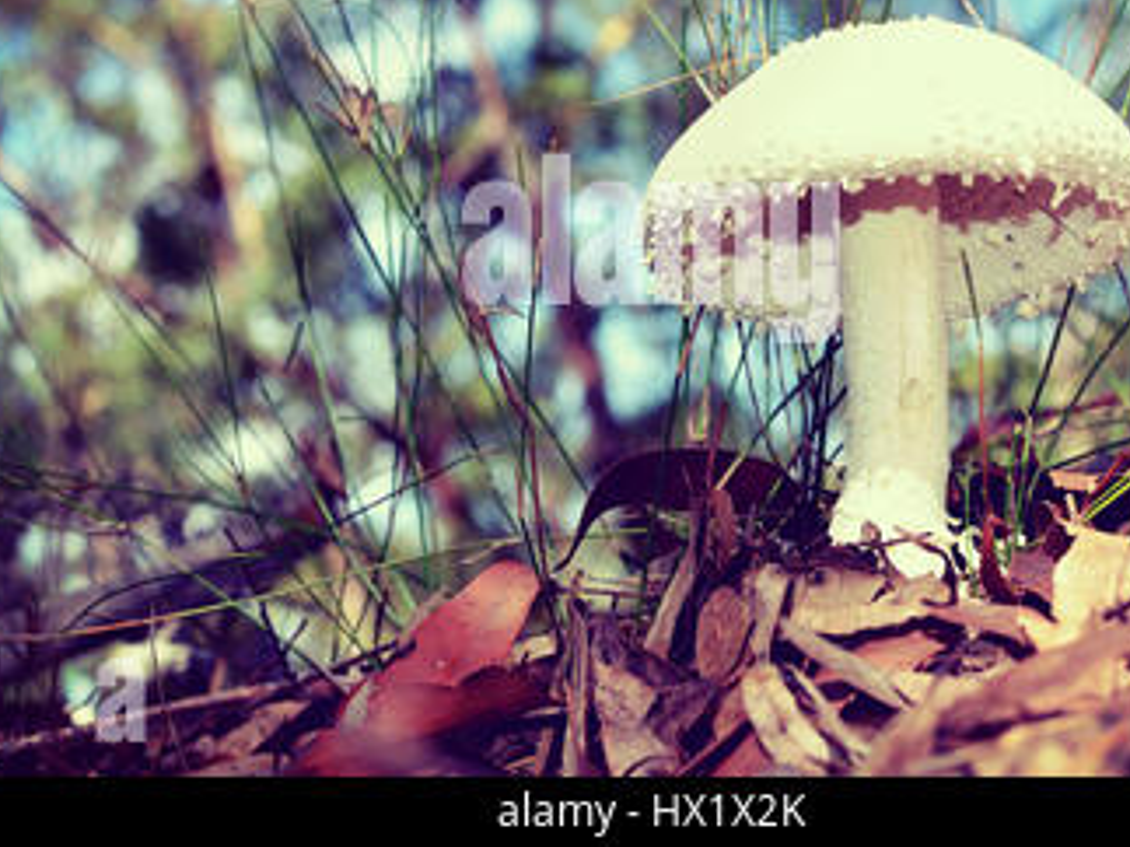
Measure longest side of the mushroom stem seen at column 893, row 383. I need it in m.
Approx. 0.078 metres.
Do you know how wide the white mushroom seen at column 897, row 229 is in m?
Approx. 0.085 metres.
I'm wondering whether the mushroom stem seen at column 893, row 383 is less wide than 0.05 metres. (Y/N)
Y.
